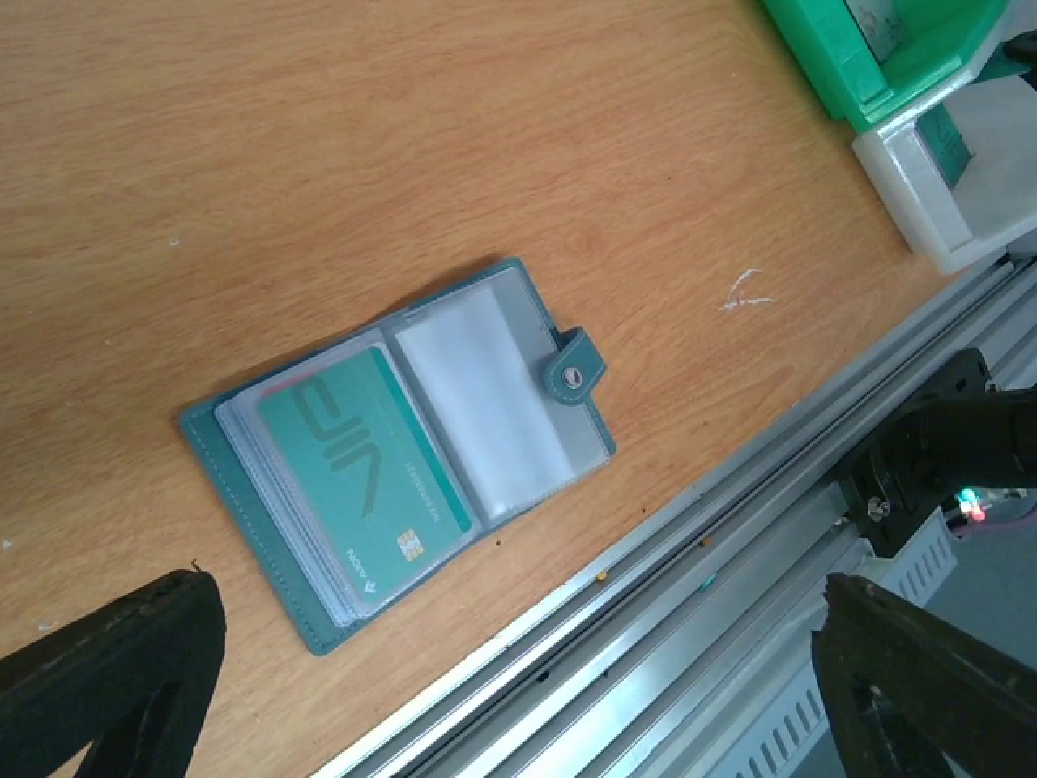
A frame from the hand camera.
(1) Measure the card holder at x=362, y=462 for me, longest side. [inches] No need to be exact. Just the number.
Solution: 6
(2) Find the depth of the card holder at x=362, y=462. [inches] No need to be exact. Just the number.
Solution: 10
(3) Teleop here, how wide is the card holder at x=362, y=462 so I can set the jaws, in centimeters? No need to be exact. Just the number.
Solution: 10
